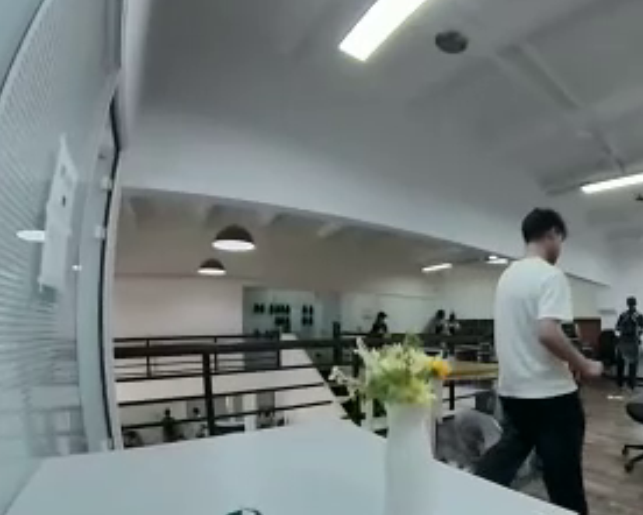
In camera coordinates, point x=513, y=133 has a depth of 155.4 in.
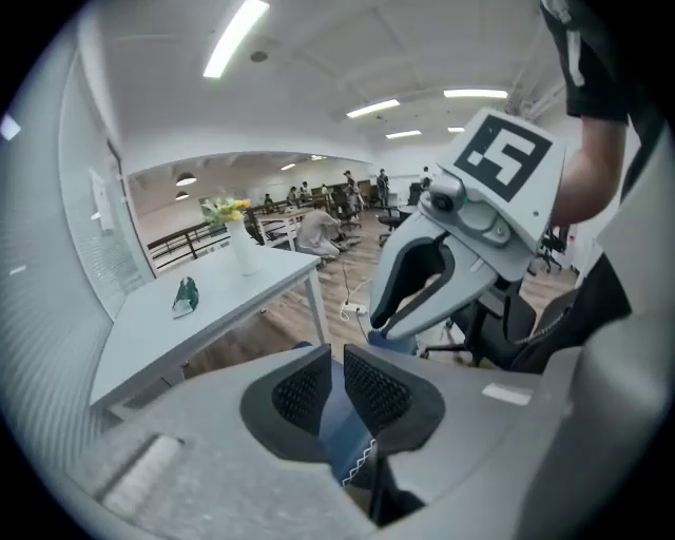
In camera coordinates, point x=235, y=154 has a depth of 96.2 in.
